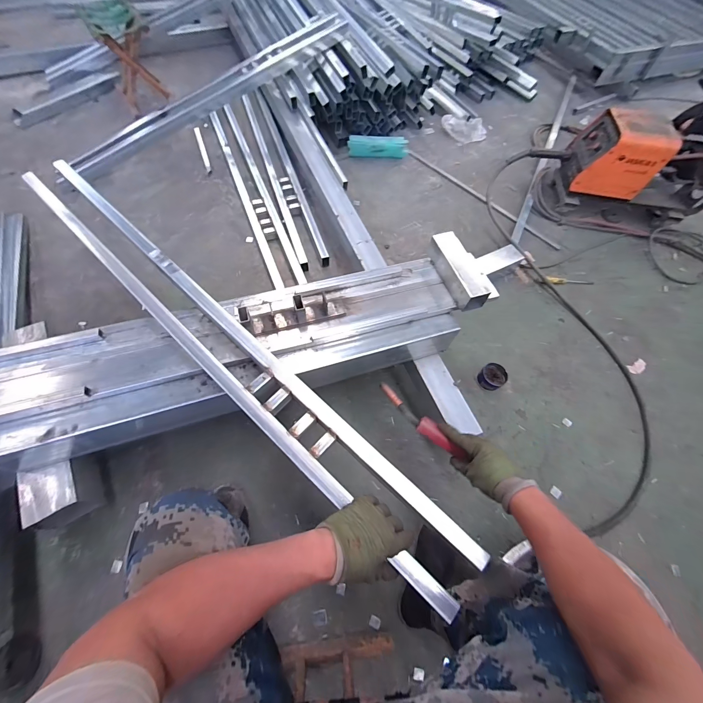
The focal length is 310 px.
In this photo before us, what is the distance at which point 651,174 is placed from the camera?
111.2 cm

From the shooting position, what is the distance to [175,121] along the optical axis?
4.311 ft

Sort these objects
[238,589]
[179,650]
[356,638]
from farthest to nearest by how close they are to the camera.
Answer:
[356,638] → [238,589] → [179,650]

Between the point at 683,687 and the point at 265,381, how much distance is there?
60.1 centimetres

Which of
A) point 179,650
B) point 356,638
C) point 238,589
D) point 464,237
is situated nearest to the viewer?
point 179,650

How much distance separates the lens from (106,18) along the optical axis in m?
1.27

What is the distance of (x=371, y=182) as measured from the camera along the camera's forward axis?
1.37 meters

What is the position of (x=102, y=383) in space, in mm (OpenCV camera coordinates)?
(-494, 64, 617)

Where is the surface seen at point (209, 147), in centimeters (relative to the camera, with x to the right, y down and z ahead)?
(-62.5, -89.6, 136.5)

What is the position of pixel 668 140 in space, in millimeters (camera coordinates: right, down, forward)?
(1033, -689, 1014)

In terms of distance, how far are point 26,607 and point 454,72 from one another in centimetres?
242.9

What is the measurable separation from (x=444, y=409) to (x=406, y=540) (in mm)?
403

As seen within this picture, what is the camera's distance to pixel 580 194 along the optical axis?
1253mm

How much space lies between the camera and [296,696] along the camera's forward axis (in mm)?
613

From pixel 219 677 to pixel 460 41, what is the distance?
92.17 inches

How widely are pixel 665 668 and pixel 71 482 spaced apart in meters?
0.94

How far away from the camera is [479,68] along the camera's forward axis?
1602 millimetres

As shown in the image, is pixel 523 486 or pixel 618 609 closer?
pixel 618 609

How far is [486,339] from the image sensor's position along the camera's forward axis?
3.434 ft

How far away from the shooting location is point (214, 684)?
0.35 m

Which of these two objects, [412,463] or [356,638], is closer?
[356,638]

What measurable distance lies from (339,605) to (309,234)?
1162mm
